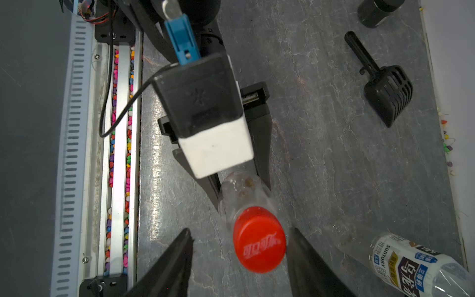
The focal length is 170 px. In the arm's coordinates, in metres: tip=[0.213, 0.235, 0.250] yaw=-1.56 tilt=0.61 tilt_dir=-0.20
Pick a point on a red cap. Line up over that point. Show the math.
Red cap: pixel (259, 239)
Going straight down, the gripper lands at: (239, 239)
Offset right in the image ~ 0.009 m
Offset up in the image ~ 0.003 m
Image right, in the arm's axes = (cos(yaw), sin(yaw)) = (cos(-1.56), sin(-1.56)) = (0.011, -1.000)
Image up, in the arm's axes = (-sin(yaw), cos(yaw)) = (1.000, 0.011)
Move = offset right * image right + offset up * image up = 0.009 * (0.011, -1.000) + 0.003 * (1.000, 0.011) = (0.003, -0.009) m
Target = tip + move = (0.213, 0.235) + (0.003, -0.009) = (0.216, 0.226) m
Distance to move = sqrt(0.003**2 + (-0.009)**2) = 0.009 m
Lined up before moving (within 0.02 m)? 0.009 < 0.02, so yes
